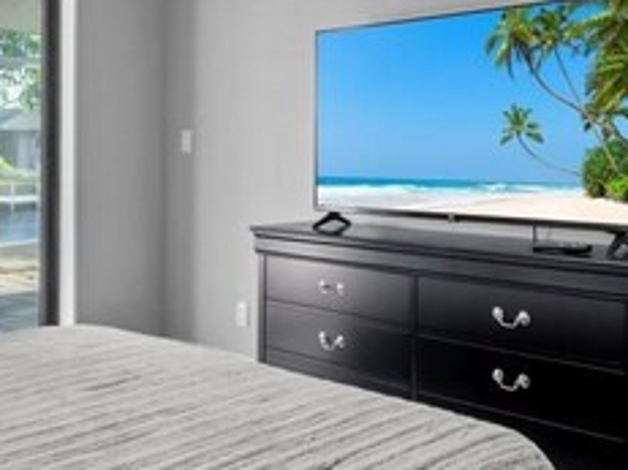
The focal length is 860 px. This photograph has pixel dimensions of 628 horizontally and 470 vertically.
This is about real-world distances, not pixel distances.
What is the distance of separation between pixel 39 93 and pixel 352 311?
1953 millimetres

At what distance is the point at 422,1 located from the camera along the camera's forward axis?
11.2 feet

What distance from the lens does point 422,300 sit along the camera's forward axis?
2.97 m

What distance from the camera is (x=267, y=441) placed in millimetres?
1633

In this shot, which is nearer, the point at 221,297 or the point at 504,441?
the point at 504,441

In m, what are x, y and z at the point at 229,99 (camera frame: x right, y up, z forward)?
(-0.42, 0.67, 4.17)

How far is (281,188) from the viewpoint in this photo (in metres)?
3.98

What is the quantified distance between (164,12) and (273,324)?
6.25 feet

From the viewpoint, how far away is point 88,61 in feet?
13.4

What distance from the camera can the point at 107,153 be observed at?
4212mm

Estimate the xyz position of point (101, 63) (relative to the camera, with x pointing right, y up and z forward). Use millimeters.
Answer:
(-1050, 847, 4154)

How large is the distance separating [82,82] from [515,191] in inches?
84.6

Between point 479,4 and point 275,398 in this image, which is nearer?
point 275,398

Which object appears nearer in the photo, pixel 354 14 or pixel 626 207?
pixel 626 207

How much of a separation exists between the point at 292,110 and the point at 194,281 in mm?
1073

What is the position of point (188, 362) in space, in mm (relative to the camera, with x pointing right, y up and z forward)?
(-320, -319, 2197)

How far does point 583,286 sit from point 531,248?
245 mm

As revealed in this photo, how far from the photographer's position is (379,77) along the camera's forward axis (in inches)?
133

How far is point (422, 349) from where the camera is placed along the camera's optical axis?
299 centimetres

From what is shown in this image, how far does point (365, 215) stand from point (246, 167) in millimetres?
794

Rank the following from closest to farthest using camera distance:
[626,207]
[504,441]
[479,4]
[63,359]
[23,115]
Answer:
[504,441]
[63,359]
[626,207]
[479,4]
[23,115]

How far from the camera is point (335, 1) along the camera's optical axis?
3.71 metres

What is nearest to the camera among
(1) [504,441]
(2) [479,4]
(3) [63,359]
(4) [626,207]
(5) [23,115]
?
(1) [504,441]
